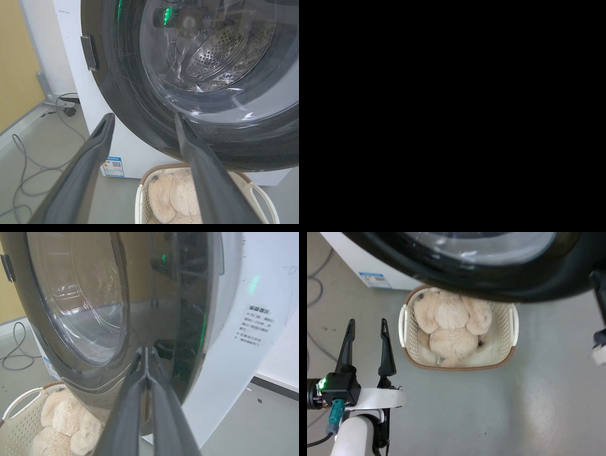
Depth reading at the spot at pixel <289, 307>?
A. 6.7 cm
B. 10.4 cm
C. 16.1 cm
C

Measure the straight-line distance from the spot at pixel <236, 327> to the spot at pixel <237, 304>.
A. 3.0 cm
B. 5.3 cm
A

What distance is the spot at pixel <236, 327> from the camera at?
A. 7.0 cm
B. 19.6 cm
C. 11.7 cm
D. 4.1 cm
B

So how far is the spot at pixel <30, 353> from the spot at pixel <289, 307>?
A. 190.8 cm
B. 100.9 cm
B

